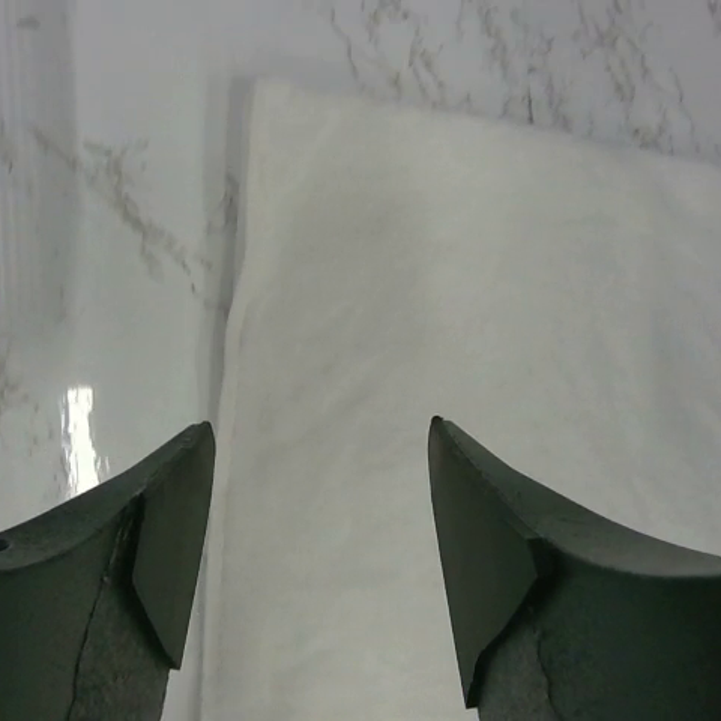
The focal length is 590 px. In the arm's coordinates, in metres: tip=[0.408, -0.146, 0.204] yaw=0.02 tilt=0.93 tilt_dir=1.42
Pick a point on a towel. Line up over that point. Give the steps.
Towel: at (565, 296)
Where the gripper would land: (247, 405)
Error right in the picture: about 0.206 m
Error up in the picture: about 0.068 m
Picture right, in the arm's axes = (cos(yaw), sin(yaw)) = (cos(0.02), sin(0.02)) = (1.000, 0.020)
Picture up, in the arm's axes = (-sin(yaw), cos(yaw)) = (-0.020, 1.000)
Move = error right * picture right + error up * picture up = 0.206 * (1.000, 0.020) + 0.068 * (-0.020, 1.000) = (0.205, 0.072) m
Goal = tip + move = (0.408, -0.146) + (0.205, 0.072) = (0.613, -0.074) m
Distance to move = sqrt(0.205^2 + 0.072^2) = 0.217 m
Lined up before the move (within 0.02 m)? 0.217 >= 0.02, so no
